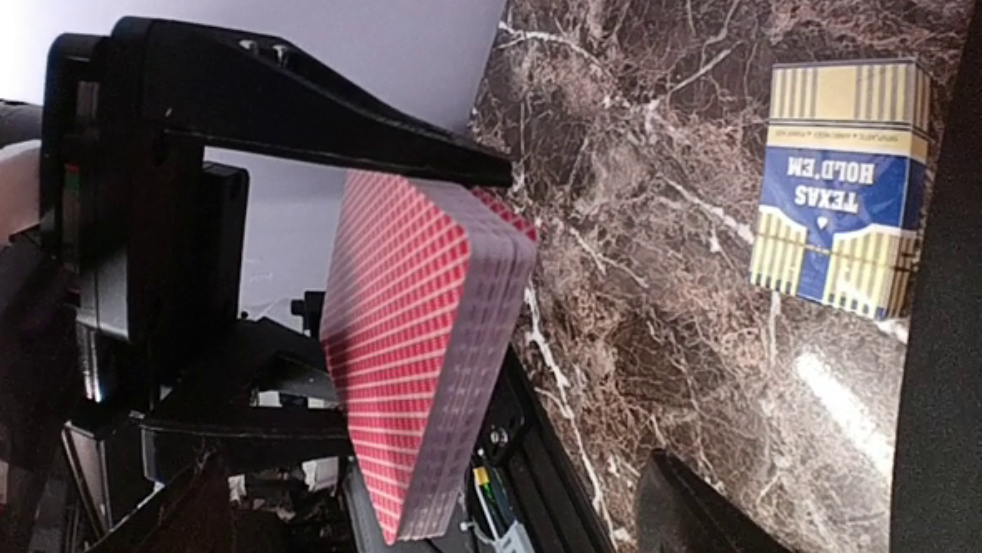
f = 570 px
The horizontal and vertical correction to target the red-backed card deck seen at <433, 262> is 1mm to the left and 38mm up.
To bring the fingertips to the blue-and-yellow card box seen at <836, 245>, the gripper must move 143mm to the right, 1mm up and 85mm forward.
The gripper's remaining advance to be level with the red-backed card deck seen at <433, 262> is 19mm.
